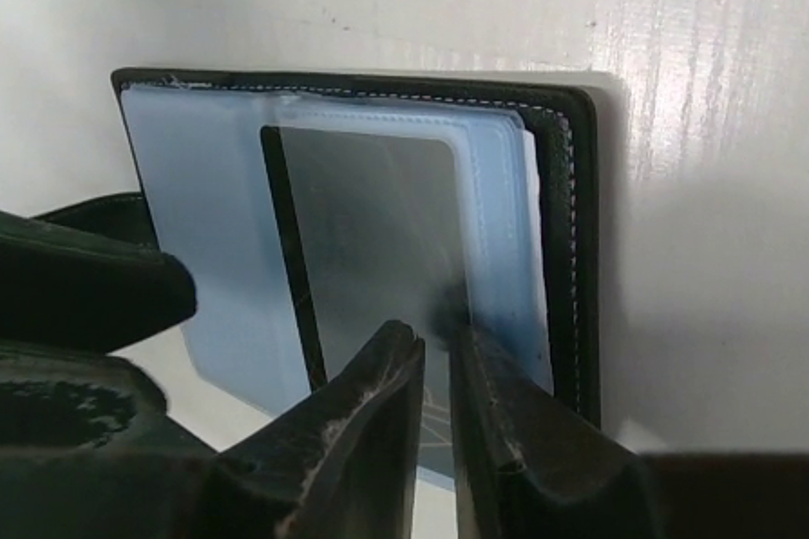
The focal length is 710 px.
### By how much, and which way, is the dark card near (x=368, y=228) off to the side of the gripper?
1.5cm left.

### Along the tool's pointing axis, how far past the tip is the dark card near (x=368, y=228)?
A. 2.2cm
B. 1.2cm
A

